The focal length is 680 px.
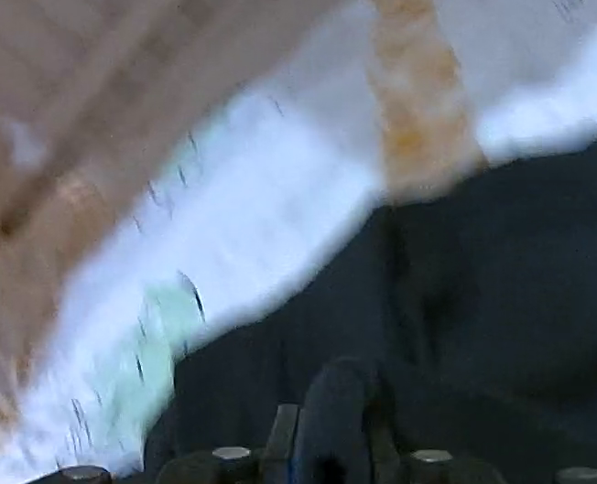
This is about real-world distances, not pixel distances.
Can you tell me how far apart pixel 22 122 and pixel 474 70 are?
1283 mm

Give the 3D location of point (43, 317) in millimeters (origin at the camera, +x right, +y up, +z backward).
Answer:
(-486, -140, -1227)

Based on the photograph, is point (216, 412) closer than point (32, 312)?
Yes

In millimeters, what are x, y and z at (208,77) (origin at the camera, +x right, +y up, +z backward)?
(-168, 305, -1230)

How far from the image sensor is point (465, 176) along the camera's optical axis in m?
0.410

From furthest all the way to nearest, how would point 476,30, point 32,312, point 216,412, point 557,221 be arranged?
point 32,312, point 476,30, point 216,412, point 557,221

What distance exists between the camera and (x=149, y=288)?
2.771 ft

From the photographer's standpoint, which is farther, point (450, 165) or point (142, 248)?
point (142, 248)

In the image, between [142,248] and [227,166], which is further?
[142,248]

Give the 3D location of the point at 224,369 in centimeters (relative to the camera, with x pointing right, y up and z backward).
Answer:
(-5.0, -8.5, -45.2)

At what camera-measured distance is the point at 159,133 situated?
4.338 feet

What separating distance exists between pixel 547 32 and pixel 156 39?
1051 mm

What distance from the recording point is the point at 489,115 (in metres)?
0.464

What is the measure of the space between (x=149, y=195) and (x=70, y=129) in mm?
479

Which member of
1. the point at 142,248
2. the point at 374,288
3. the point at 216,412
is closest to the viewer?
the point at 374,288

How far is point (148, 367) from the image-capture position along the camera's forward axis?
0.706m

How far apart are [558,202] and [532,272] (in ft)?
0.147

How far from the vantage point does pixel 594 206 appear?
315 millimetres

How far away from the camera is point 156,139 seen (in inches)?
52.60

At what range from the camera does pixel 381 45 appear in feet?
2.364

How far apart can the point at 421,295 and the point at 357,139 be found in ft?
0.968

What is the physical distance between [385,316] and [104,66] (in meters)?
1.200

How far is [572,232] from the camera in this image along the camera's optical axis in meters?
0.316
